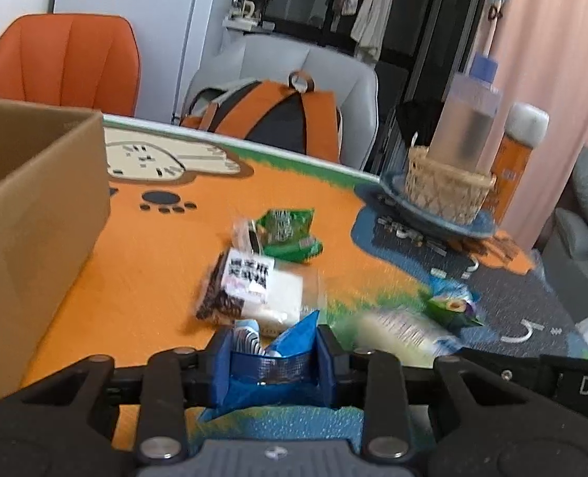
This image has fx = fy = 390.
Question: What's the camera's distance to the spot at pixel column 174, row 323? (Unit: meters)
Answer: Somewhere near 0.223 meters.

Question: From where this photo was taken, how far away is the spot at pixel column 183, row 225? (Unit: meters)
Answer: Approximately 0.322 meters.

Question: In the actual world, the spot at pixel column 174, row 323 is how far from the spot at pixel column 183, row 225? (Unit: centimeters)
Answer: 11.9 centimeters

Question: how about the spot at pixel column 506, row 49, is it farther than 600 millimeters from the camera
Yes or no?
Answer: Yes

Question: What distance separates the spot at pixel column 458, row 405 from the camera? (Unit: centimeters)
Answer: Maybe 7.1 centimeters.

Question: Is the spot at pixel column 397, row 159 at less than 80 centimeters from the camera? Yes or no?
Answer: No

